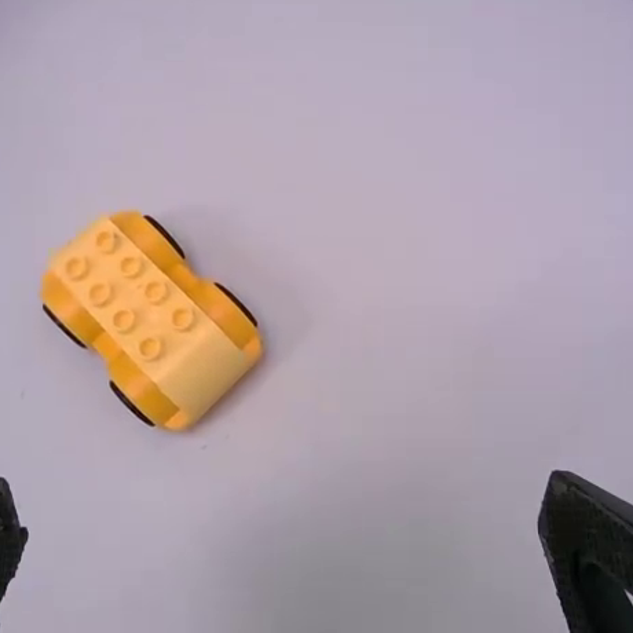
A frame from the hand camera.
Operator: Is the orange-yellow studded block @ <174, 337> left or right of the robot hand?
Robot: Left
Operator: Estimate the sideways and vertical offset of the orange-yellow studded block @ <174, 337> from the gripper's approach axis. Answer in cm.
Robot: Left: 3.9 centimetres; down: 2.5 centimetres
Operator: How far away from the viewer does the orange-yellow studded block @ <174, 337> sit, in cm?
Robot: About 20.3 centimetres
